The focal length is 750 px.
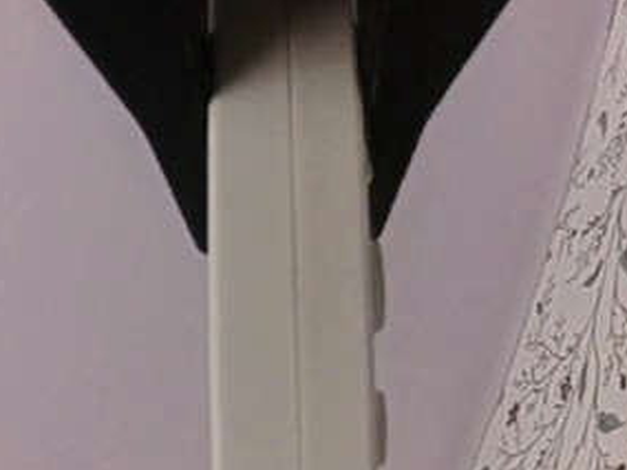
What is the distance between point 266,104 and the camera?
0.300 ft

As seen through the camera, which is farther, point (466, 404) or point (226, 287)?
point (466, 404)

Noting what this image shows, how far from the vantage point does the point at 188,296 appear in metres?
0.57

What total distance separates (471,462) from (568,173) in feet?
0.79

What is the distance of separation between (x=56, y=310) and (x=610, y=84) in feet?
1.49

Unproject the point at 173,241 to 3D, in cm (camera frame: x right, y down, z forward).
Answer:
(-10.7, 0.5, 56.8)

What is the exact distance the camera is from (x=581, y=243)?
1.613 ft

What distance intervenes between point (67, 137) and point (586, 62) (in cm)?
41.5

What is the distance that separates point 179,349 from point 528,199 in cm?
29.6

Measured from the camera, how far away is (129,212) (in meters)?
0.56

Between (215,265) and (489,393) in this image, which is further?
(489,393)

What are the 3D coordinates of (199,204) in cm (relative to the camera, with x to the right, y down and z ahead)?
(-1.6, -0.4, 10.9)

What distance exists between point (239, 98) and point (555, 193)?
52.4 cm

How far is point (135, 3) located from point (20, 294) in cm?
53.8

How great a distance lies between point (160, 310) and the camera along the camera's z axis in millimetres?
570

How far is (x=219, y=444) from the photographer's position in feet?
0.28

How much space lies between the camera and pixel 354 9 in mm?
93

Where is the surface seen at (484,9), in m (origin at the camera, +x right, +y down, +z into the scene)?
(0.019, -0.025, 0.081)

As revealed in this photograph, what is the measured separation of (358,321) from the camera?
0.286ft

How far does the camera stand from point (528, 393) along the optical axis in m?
0.50
